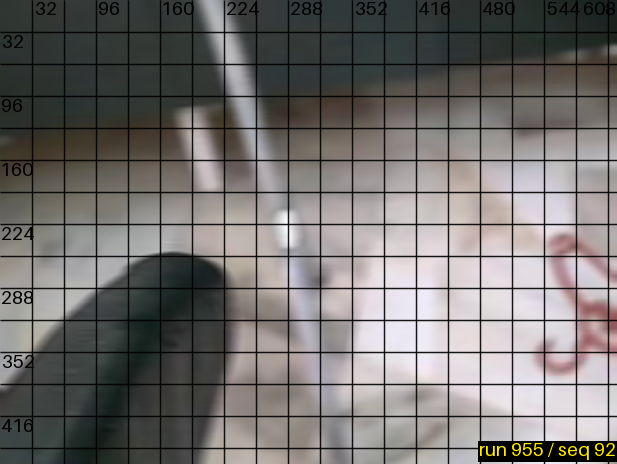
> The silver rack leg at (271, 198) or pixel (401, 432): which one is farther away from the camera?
pixel (401, 432)
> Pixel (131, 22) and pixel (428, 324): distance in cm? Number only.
52.6
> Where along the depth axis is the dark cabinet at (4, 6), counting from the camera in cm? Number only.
97.3
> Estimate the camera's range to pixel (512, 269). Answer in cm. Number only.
106.5
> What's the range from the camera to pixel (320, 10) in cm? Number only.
99.8
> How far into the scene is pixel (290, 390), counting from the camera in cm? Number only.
97.7
